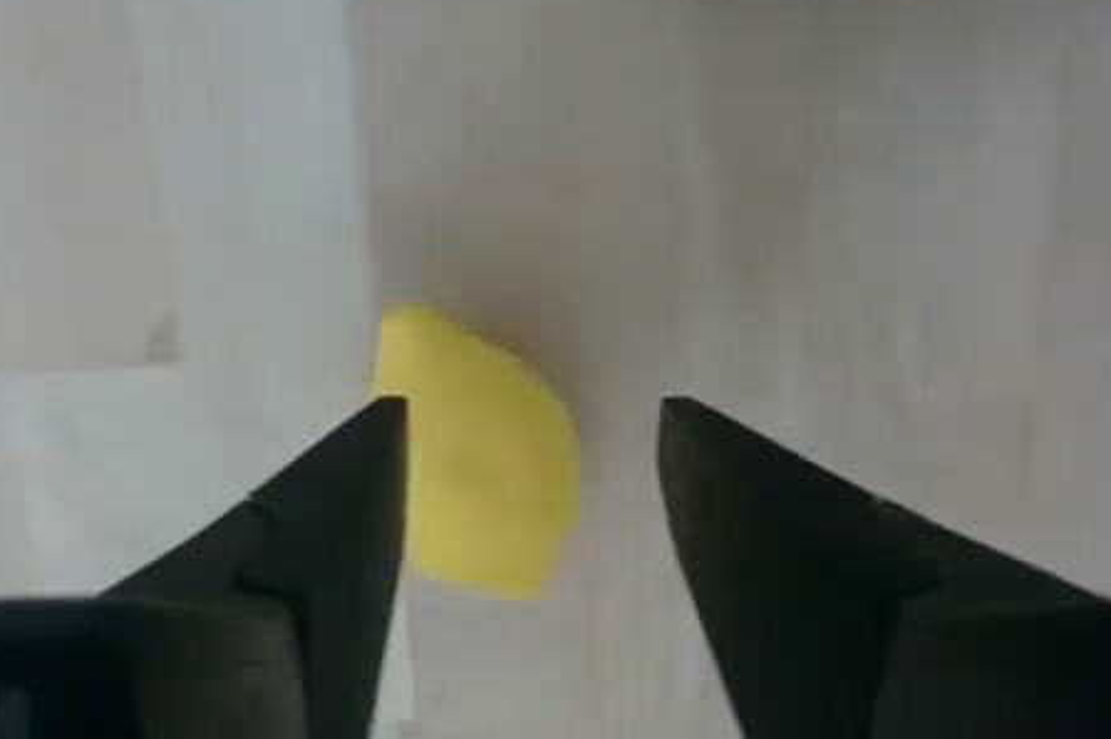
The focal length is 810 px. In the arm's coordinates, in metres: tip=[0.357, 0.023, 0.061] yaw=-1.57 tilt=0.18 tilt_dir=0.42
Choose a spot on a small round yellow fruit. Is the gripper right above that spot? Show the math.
Small round yellow fruit: pixel (474, 455)
Where the gripper would land: (539, 333)
Error right in the image ≈ -0.013 m
Error up in the image ≈ -0.021 m
Image right, in the arm's axes = (cos(yaw), sin(yaw)) = (cos(-1.57), sin(-1.57)) = (0.001, -1.000)
Image up, in the arm's axes = (-sin(yaw), cos(yaw)) = (1.000, 0.001)
Move = error right × image right + error up × image up = -0.013 × (0.001, -1.000) + (-0.021) × (1.000, 0.001) = (-0.021, 0.013) m
Goal = tip + move = (0.357, 0.023) + (-0.021, 0.013) = (0.336, 0.036) m
Length of the move = √((-0.021)² + 0.013²) = 0.025 m
Lined up (within 0.02 m)? 0.025 ≥ 0.02, so no
